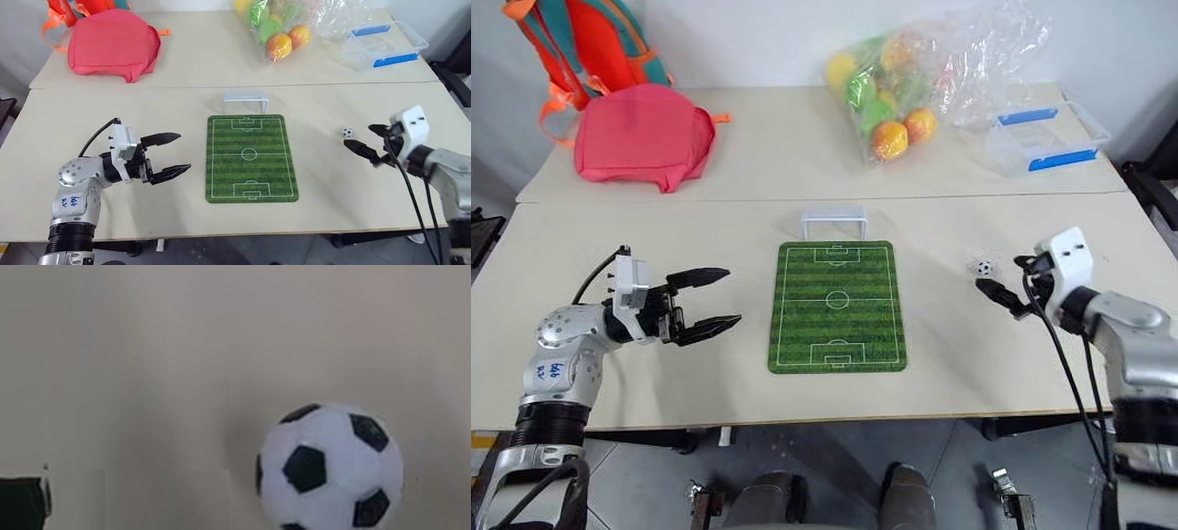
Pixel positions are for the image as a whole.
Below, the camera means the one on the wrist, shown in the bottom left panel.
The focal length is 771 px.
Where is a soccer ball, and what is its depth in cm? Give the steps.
Location: (331, 478)
Endpoints: (256, 477), (403, 477)
Span in pixels = 403 - 256 = 147 px
True span ≈ 2.3 cm
Distance from the camera = focal length × true span / span in pixels = 771 × 2.3 / 147 = 12.1 cm
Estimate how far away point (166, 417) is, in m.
0.139
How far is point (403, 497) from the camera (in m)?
0.133
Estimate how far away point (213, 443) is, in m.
0.136
